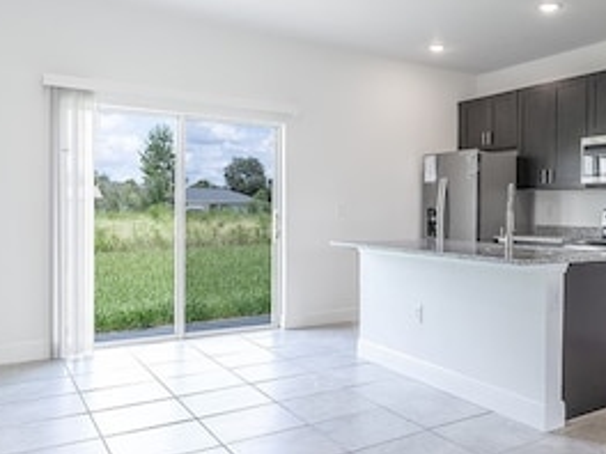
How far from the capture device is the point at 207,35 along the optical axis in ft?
18.6

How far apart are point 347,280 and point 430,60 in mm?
2675

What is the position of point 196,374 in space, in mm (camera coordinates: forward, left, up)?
(4473, 684, -1049)

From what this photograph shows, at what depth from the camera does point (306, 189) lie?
613 cm

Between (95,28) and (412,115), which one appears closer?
(95,28)

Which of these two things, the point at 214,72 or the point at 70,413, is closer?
the point at 70,413

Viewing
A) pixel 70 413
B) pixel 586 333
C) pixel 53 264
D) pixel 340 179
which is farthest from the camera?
pixel 340 179

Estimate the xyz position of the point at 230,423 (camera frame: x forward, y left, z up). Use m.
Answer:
(3.45, 0.35, -1.09)

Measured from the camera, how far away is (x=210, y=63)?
18.6 ft

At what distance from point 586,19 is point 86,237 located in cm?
458

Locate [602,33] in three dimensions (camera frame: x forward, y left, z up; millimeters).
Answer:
(5022, -2861, 1865)

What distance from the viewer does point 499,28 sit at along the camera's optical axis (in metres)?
5.10

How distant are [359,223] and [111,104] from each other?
2.60 metres

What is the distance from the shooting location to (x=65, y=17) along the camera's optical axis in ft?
17.1

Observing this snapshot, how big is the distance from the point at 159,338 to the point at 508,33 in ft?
14.1

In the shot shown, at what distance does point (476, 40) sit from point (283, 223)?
8.73ft

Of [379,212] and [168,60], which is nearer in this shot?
[168,60]

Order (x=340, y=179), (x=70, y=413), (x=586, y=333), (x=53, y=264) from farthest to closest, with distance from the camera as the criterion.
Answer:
(x=340, y=179) > (x=53, y=264) > (x=70, y=413) > (x=586, y=333)

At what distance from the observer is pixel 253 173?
6.05 metres

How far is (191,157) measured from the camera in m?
5.74

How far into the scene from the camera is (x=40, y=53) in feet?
16.9

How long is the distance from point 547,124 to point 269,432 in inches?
163

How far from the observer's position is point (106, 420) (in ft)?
12.0
